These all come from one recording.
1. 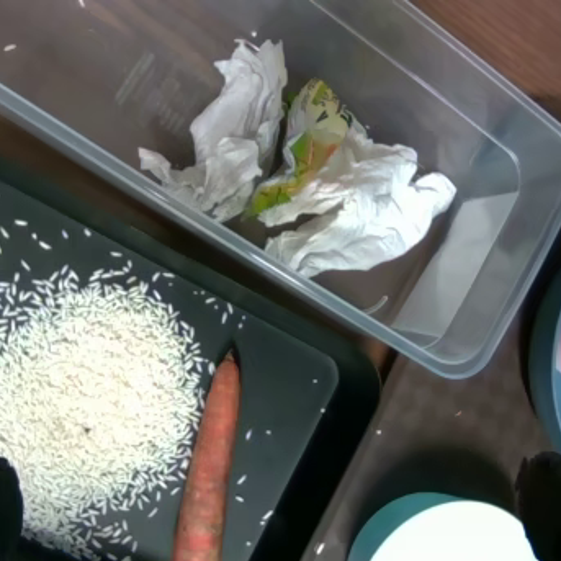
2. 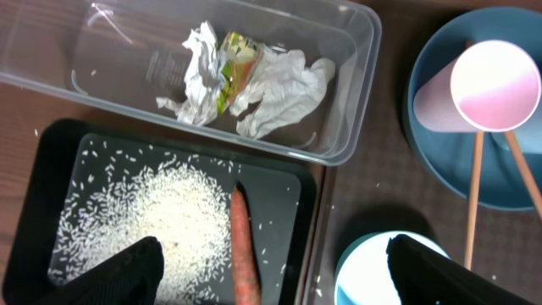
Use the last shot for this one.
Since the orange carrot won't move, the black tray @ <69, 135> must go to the right in the image to meet it.
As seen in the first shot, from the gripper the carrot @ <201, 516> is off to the left.
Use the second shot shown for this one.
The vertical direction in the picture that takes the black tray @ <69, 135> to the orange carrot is down.
